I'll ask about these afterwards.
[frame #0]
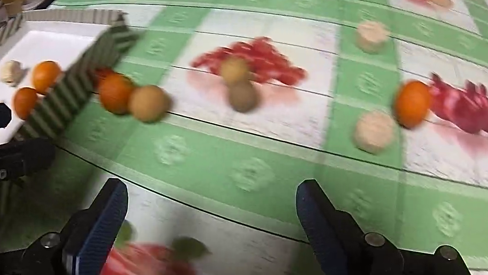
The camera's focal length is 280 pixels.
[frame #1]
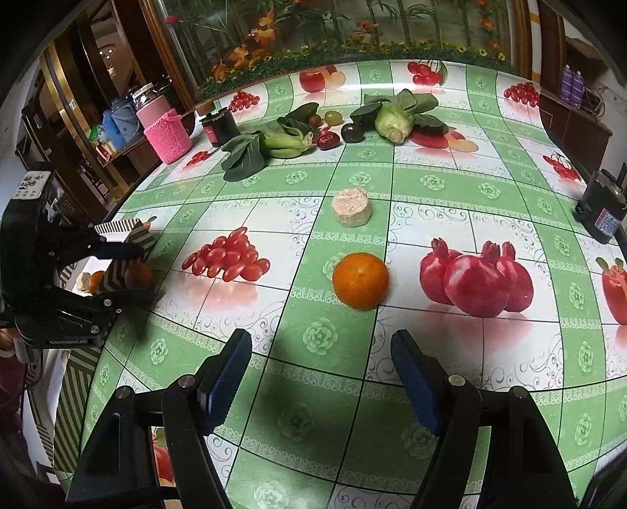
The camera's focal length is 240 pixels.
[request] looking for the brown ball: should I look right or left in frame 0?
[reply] left
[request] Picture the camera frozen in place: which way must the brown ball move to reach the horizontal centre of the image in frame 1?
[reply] right
